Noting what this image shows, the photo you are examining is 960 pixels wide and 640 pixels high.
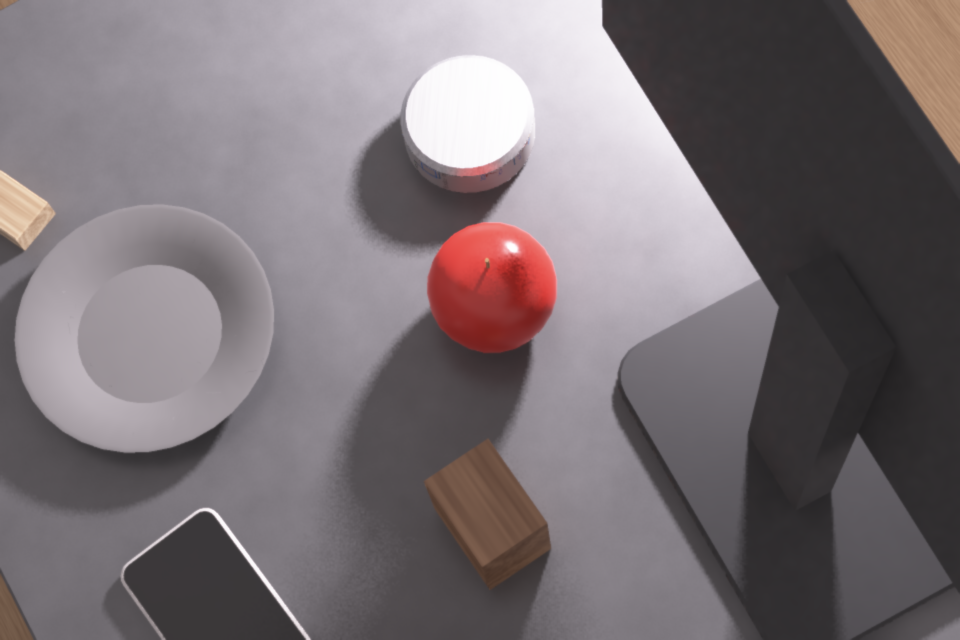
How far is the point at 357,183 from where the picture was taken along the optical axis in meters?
1.197

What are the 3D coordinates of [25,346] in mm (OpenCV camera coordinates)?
(-285, 17, 1157)

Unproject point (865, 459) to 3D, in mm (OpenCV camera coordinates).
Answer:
(231, 83, 1103)

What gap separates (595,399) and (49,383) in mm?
340

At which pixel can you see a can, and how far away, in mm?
[468, 124], 1167 mm

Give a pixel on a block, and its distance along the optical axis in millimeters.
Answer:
[489,513], 1049 millimeters

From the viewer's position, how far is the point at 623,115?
3.936 ft

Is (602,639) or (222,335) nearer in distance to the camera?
(602,639)

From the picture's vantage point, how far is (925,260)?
0.756 metres

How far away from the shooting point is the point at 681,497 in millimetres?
1105

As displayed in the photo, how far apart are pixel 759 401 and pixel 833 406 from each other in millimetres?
146

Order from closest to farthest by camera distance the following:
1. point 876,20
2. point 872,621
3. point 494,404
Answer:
point 872,621 < point 494,404 < point 876,20

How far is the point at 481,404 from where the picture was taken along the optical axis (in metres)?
1.141

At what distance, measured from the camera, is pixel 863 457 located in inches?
43.43

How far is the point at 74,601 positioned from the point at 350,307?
0.248 metres

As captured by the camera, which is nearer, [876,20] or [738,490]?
[738,490]

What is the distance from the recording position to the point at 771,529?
1.093 m

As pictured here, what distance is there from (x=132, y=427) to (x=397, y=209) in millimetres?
218

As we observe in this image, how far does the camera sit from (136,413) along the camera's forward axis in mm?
1147
